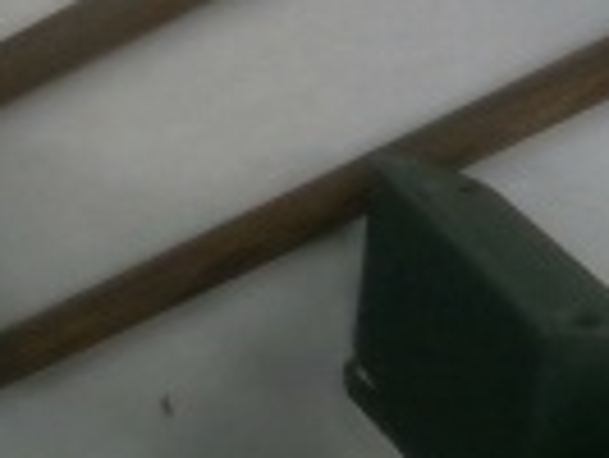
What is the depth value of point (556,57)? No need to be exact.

12 centimeters.

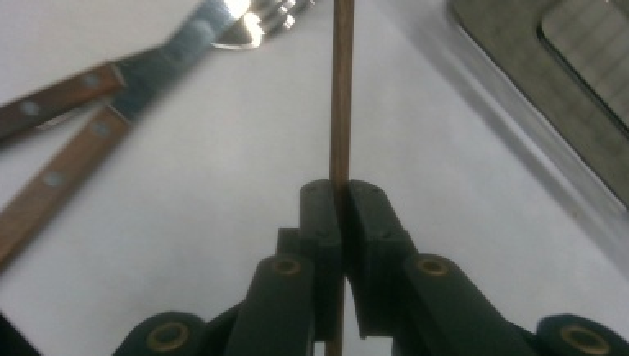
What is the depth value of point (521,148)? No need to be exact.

17 centimeters.

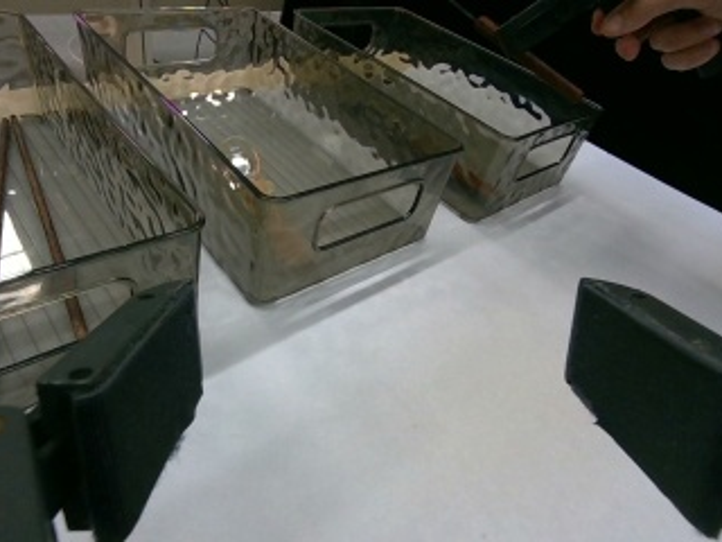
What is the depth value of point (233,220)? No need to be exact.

26 centimeters.

